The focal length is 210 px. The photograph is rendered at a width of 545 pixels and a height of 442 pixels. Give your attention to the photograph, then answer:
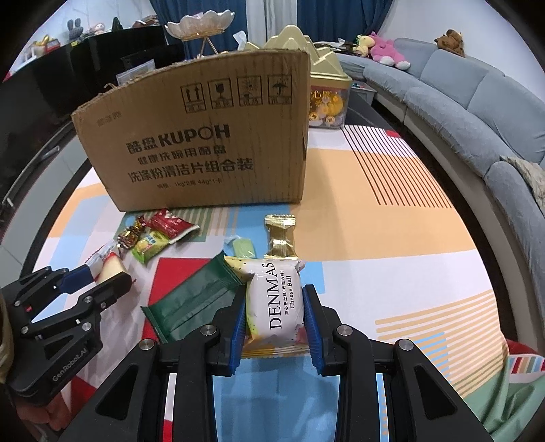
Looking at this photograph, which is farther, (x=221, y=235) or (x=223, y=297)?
(x=221, y=235)

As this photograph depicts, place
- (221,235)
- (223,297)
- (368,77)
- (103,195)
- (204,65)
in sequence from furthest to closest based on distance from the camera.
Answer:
(368,77), (103,195), (221,235), (223,297), (204,65)

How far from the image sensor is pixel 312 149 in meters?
0.291

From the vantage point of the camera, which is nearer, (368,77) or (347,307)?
(347,307)

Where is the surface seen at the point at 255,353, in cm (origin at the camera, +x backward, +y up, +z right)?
(-9.7, -6.2, -1.0)

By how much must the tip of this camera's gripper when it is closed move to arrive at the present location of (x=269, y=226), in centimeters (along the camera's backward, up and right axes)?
(-6.8, 4.4, -0.7)

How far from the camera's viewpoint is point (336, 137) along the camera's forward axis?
0.316 m

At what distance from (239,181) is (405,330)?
0.658ft

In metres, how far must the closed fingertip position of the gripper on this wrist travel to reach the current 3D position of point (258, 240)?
0.076

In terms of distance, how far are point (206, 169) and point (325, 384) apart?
203 mm

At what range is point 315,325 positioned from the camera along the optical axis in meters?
0.079

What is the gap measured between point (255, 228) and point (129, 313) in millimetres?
150

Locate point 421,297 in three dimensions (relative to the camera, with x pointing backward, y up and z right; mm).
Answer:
(-153, -59, 134)

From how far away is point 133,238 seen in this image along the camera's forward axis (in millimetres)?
190

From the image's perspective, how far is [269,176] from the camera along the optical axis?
18.7 centimetres

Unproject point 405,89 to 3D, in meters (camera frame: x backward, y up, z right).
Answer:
(-0.806, 0.823, 0.734)

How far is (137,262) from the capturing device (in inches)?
7.21

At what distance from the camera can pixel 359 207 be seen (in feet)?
0.718

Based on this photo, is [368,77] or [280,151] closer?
[280,151]

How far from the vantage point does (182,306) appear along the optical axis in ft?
0.486

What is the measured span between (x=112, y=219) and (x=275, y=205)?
22.3cm

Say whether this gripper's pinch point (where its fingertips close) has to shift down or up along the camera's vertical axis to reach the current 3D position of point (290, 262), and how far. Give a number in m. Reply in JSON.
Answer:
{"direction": "up", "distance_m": 0.021}

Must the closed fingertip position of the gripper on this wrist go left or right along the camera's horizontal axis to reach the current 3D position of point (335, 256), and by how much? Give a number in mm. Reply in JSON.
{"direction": "right", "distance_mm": 53}

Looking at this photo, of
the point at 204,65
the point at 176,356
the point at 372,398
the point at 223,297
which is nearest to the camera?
the point at 372,398

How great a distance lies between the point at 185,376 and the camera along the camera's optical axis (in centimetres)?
5.0

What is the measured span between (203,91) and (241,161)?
71mm

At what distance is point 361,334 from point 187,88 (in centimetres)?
18.0
